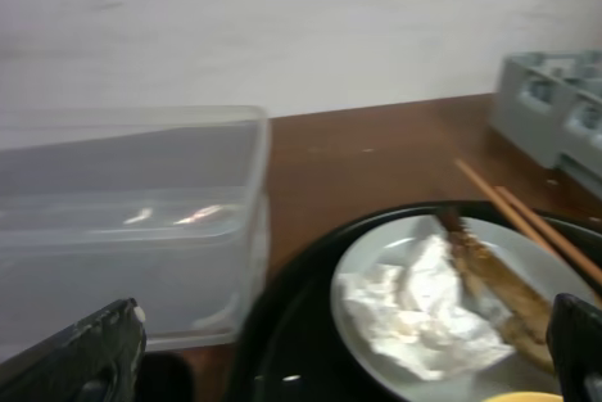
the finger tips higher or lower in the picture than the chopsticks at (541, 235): Lower.
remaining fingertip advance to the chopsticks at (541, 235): 23.8 centimeters.
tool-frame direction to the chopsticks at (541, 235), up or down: Down.
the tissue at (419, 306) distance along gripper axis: 14.2 centimeters.
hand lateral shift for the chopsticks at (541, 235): Right by 17.1 centimeters.
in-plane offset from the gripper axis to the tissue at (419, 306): Right by 4.8 centimeters, down by 13.3 centimeters.
